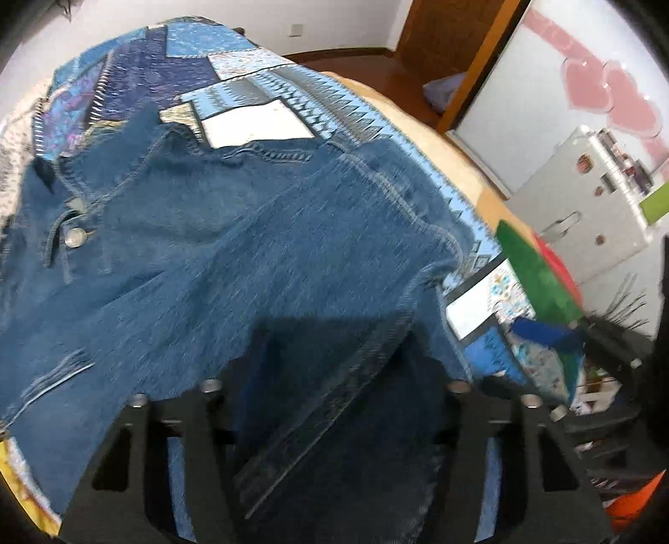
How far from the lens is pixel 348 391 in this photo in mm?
116

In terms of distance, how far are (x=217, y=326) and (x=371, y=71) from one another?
186.6 cm

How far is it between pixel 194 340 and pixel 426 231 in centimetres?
14.8

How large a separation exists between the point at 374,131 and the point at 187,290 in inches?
7.95

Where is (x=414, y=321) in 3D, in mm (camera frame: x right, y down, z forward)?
(44, 27, 135)

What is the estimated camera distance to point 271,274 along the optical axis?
13.2 centimetres

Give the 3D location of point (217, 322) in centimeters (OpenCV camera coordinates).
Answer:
(-5.8, 2.5, 11.7)

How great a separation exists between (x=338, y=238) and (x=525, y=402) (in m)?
0.12

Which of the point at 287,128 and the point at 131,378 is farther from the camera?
the point at 287,128

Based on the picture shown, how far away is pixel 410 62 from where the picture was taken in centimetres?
142.2

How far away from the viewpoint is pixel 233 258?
132 millimetres

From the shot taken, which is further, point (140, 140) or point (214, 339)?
point (140, 140)

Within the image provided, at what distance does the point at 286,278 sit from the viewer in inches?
5.21

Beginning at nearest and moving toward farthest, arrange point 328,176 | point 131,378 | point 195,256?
point 131,378, point 195,256, point 328,176

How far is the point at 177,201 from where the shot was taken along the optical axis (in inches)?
5.74

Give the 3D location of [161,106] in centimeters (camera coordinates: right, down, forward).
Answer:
(-22.3, -21.3, 22.8)

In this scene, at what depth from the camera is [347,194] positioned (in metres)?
0.16

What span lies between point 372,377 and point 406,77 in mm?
1990

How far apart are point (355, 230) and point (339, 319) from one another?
0.05m

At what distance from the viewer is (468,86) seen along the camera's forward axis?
32.16 inches

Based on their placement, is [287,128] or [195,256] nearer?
[195,256]

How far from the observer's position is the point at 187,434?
0.05 m

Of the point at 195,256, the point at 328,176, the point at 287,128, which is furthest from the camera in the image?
the point at 287,128
